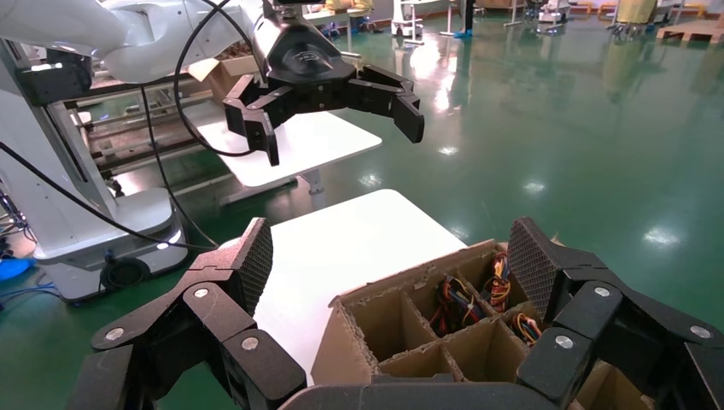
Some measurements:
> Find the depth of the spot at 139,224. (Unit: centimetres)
171.4
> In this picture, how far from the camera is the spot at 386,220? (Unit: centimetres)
107.6
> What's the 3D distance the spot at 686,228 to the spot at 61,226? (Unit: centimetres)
305.5
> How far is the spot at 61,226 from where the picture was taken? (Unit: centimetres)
153.9
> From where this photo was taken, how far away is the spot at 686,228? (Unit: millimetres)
2011
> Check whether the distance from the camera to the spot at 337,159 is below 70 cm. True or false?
False
